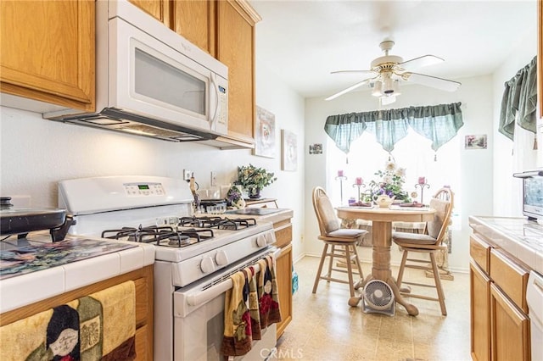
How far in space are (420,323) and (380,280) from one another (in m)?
0.42

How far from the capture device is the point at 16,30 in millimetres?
886

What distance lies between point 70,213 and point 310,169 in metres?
3.64

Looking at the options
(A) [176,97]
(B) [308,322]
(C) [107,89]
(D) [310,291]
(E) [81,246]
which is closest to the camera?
(E) [81,246]

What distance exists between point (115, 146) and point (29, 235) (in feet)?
1.91

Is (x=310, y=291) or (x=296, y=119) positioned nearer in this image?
(x=310, y=291)

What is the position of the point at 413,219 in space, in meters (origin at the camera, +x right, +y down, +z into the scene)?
(1.15, 0.32, 2.35)

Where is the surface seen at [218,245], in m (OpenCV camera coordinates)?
(-0.21, 0.26, 1.16)

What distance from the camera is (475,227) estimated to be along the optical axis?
5.26 feet

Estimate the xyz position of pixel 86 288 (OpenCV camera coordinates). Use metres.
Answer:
(-0.49, 0.28, 0.76)

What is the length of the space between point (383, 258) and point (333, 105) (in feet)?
8.27

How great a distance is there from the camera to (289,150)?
3951mm

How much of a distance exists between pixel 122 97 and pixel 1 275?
720 millimetres

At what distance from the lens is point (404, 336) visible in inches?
84.3

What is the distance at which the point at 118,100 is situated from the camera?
1101mm

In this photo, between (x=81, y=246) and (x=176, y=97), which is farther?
(x=176, y=97)

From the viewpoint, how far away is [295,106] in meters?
4.22

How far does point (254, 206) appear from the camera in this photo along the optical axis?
268 centimetres

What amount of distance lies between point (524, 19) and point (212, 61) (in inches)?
99.5

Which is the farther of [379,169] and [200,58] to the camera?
[379,169]

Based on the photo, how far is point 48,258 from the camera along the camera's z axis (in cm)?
79

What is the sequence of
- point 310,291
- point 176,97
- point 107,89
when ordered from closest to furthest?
point 107,89 → point 176,97 → point 310,291

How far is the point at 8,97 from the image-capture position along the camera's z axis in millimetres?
991
